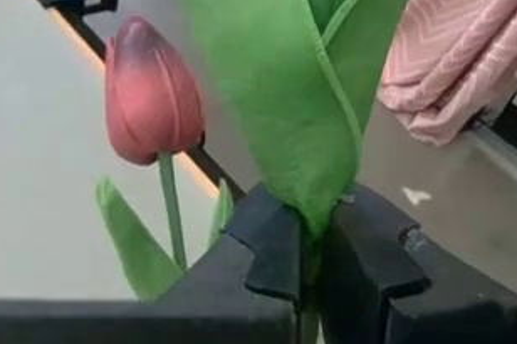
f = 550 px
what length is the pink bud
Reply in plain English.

I'd say 4 centimetres.

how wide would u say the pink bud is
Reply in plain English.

I'd estimate 3 centimetres.

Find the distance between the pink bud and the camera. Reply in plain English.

It's about 16 centimetres away.

